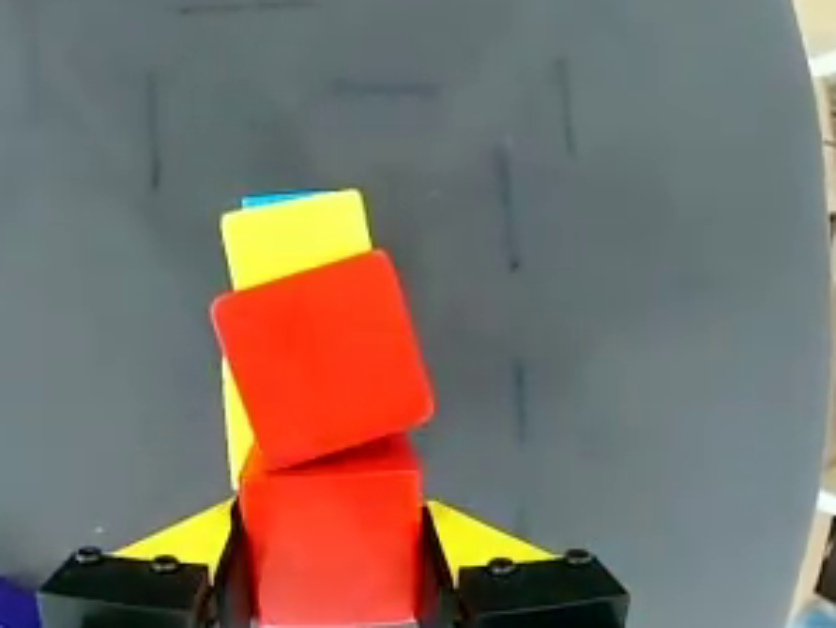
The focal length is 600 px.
Which wording, farther from or closer to, turns 'the small purple plastic cube near (4, 623) is ___ the lens than the red cube near (322, 347)' into an incorrect statement?
Closer to.
Does the small purple plastic cube near (4, 623) fail to be farther from the lens than the red cube near (322, 347)?
No.
Which one, the red cube near (322, 347) or the small purple plastic cube near (4, 623), is not the leftmost of the two?
The red cube.
